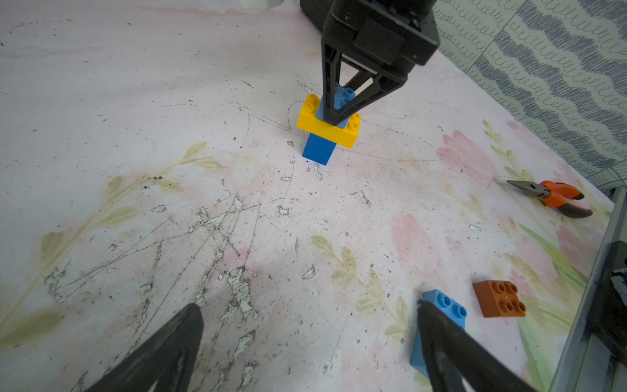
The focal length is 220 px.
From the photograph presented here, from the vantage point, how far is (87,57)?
25.0cm

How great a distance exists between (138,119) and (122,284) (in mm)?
160

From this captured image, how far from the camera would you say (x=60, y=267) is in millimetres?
157

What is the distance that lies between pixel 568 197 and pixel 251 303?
520 mm

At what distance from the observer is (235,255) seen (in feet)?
0.638

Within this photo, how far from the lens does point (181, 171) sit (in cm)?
21.7

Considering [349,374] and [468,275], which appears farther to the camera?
[468,275]

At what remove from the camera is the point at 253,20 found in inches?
15.26

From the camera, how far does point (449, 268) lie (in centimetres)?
25.2

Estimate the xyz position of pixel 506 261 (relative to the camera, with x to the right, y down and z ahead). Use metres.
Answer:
(0.239, 0.076, 0.280)

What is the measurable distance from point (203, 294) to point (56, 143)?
19.0 centimetres

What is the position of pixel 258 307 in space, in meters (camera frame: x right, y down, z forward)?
(-0.045, 0.085, 0.181)

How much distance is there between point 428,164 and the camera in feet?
1.081

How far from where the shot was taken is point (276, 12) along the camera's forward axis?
42.4 cm

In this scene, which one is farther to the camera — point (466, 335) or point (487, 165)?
point (487, 165)

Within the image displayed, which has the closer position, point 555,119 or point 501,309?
point 501,309

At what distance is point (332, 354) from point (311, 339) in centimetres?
2.0

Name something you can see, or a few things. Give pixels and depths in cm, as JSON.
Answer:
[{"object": "long blue brick", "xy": [448, 305], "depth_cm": 20.5}, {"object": "long yellow brick", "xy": [327, 130], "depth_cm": 22.8}, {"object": "square blue brick", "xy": [318, 151], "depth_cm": 25.7}]
